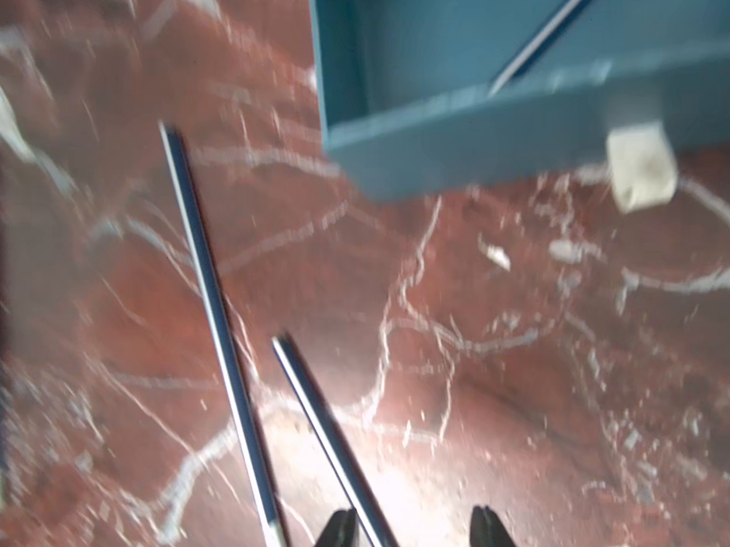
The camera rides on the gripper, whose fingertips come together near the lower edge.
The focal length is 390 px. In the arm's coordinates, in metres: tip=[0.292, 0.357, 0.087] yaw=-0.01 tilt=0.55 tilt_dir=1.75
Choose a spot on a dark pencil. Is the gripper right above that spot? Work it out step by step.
Dark pencil: pixel (175, 151)
Where the gripper would land: (431, 449)
Gap right in the image ≈ -0.114 m
Gap up in the image ≈ 0.121 m
Image right, in the arm's axes = (cos(yaw), sin(yaw)) = (cos(-0.01), sin(-0.01)) = (1.000, -0.010)
Image up, in the arm's axes = (-sin(yaw), cos(yaw)) = (0.010, 1.000)
Move = gap right × image right + gap up × image up = -0.114 × (1.000, -0.010) + 0.121 × (0.010, 1.000) = (-0.113, 0.122) m
Goal = tip + move = (0.292, 0.357) + (-0.113, 0.122) = (0.179, 0.479) m
Distance to move = √((-0.113)² + 0.122²) = 0.166 m
Lined up (within 0.02 m)? 0.166 ≥ 0.02, so no
